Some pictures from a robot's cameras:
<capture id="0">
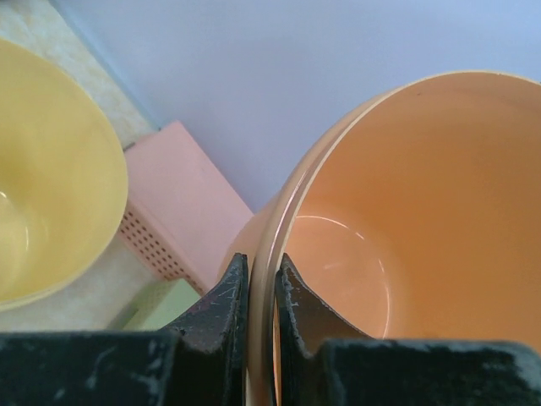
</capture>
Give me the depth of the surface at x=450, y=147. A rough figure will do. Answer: 22cm
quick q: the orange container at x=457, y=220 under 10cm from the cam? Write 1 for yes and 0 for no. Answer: 0
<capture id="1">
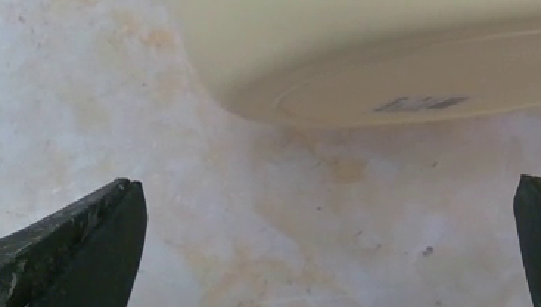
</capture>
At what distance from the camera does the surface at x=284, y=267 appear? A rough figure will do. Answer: 31cm
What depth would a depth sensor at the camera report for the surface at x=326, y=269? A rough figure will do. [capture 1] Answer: 31cm
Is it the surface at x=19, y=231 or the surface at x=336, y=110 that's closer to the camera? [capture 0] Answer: the surface at x=19, y=231
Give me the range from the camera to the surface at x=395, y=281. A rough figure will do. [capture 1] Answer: 31cm
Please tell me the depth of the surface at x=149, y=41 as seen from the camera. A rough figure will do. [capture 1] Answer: 32cm
